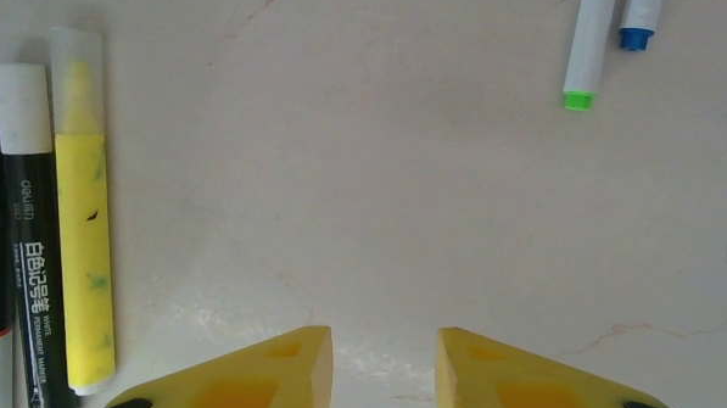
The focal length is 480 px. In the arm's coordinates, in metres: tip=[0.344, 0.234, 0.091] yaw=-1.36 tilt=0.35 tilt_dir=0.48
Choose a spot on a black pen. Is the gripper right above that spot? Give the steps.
Black pen: at (37, 277)
Spot straight below the gripper: (404, 248)
Gap right in the picture ~ -0.132 m
Gap up in the picture ~ -0.012 m
Picture right, in the arm's axes = (cos(yaw), sin(yaw)) = (cos(-1.36), sin(-1.36)) = (0.209, -0.978)
Picture up, in the arm's axes = (-sin(yaw), cos(yaw)) = (0.978, 0.209)
Move = gap right * picture right + gap up * picture up = -0.132 * (0.209, -0.978) + (-0.012) * (0.978, 0.209) = (-0.039, 0.127) m
Target = tip + move = (0.344, 0.234) + (-0.039, 0.127) = (0.305, 0.361) m
Length of the move = sqrt((-0.039)**2 + 0.127**2) = 0.133 m
Lined up (within 0.02 m)? 0.133 >= 0.02, so no
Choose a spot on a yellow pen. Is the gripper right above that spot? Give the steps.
Yellow pen: at (82, 240)
Spot straight below the gripper: (404, 248)
Gap right in the picture ~ -0.114 m
Gap up in the picture ~ 0.002 m
Picture right, in the arm's axes = (cos(yaw), sin(yaw)) = (cos(-1.36), sin(-1.36)) = (0.209, -0.978)
Picture up, in the arm's axes = (-sin(yaw), cos(yaw)) = (0.978, 0.209)
Move = gap right * picture right + gap up * picture up = -0.114 * (0.209, -0.978) + 0.002 * (0.978, 0.209) = (-0.022, 0.112) m
Target = tip + move = (0.344, 0.234) + (-0.022, 0.112) = (0.322, 0.346) m
Length of the move = sqrt((-0.022)**2 + 0.112**2) = 0.114 m
Lined up (within 0.02 m)? 0.114 >= 0.02, so no
